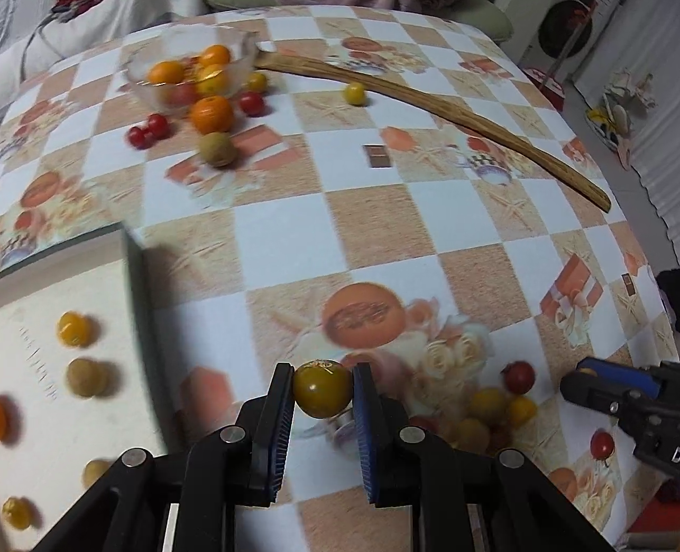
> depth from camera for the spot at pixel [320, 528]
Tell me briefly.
Maybe 14 cm.
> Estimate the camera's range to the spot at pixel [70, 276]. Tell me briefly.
Roughly 17 cm from the viewpoint.
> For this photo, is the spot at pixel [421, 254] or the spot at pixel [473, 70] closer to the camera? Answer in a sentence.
The spot at pixel [421, 254] is nearer.
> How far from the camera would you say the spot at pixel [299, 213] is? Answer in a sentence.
I'd say 22 cm.
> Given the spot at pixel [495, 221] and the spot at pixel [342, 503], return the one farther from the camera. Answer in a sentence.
I'd go with the spot at pixel [495, 221].
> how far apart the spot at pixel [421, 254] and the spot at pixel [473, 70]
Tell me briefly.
Just about 33 cm.
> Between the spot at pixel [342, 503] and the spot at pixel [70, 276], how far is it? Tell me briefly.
About 23 cm, straight-line.
